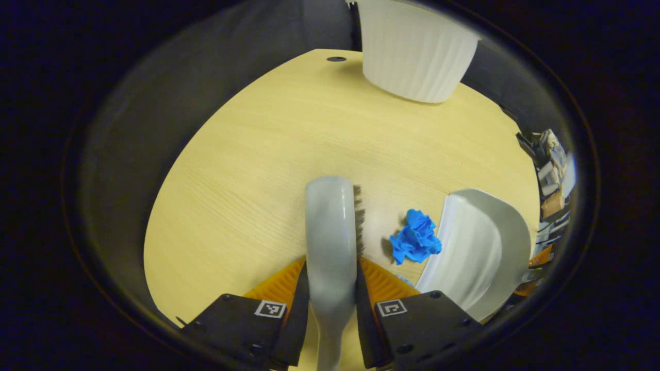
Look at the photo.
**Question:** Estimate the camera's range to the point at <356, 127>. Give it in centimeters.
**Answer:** approx. 19.6 centimetres

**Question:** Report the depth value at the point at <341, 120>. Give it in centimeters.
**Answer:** approx. 20.1 centimetres

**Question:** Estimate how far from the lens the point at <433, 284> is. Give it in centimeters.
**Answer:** approx. 12.1 centimetres

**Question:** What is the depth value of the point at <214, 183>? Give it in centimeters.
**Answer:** approx. 17.7 centimetres

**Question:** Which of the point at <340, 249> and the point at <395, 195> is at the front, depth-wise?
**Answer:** the point at <340, 249>

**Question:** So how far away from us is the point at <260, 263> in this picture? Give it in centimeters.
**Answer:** approx. 14.5 centimetres

